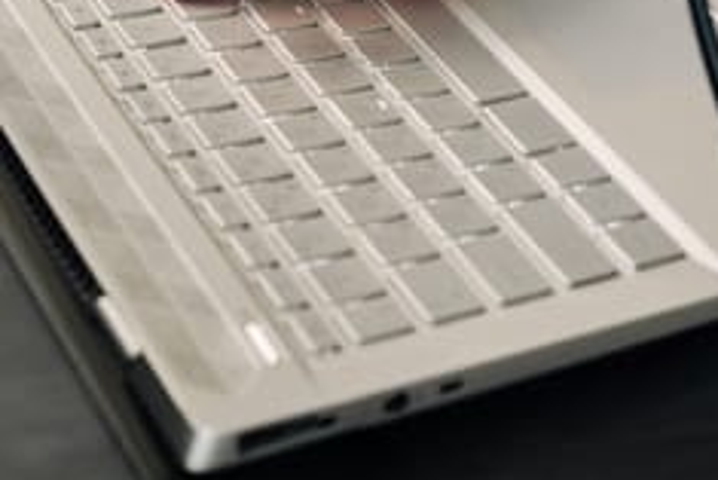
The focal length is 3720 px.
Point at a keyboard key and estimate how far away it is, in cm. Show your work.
Position in the image: (563, 243)
Endpoints: (514, 206), (606, 276)
Size in the image = sqrt((606 - 514)^2 + (276 - 206)^2) = 116 px
Physical size: about 2.6 cm
Distance from the camera = focal length * physical size / size in the image = 3720 * 2.6 / 116 = 83.4 cm
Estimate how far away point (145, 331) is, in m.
0.790
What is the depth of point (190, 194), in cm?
84.0
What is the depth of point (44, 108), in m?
0.877
